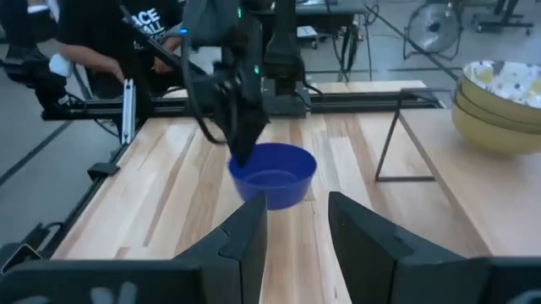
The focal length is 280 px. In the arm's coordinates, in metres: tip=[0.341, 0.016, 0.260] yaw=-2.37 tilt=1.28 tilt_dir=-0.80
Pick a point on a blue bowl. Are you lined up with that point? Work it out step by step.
Blue bowl: pixel (276, 172)
Spot straight below the gripper: below the image
Gap right in the image ≈ -0.003 m
Gap up in the image ≈ 0.243 m
Image right, in the arm's axes = (cos(yaw), sin(yaw)) = (cos(-2.37), sin(-2.37)) = (-0.717, -0.697)
Image up, in the arm's axes = (-sin(yaw), cos(yaw)) = (0.697, -0.717)
Move = gap right · image right + gap up · image up = -0.003 · (-0.717, -0.697) + 0.243 · (0.697, -0.717) = (0.172, -0.172) m
New position = tip + move = (0.341, 0.016) + (0.172, -0.172) = (0.513, -0.156) m
Distance to move = √(0.172² + (-0.172)²) = 0.243 m
Lined up (within 0.02 m)? 0.243 ≥ 0.02, so no
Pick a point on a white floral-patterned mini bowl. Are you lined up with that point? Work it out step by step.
White floral-patterned mini bowl: pixel (500, 84)
Spot straight below the gripper: below the image
Gap right in the image ≈ 0.261 m
Gap up in the image ≈ 0.231 m
Image right, in the arm's axes = (cos(yaw), sin(yaw)) = (cos(-2.37), sin(-2.37)) = (-0.717, -0.697)
Image up, in the arm's axes = (-sin(yaw), cos(yaw)) = (0.697, -0.717)
Move = gap right · image right + gap up · image up = 0.261 · (-0.717, -0.697) + 0.231 · (0.697, -0.717) = (-0.026, -0.348) m
New position = tip + move = (0.341, 0.016) + (-0.026, -0.348) = (0.315, -0.332) m
Distance to move = √((-0.026)² + (-0.348)²) = 0.349 m
Lined up (within 0.02 m)? 0.349 ≥ 0.02, so no
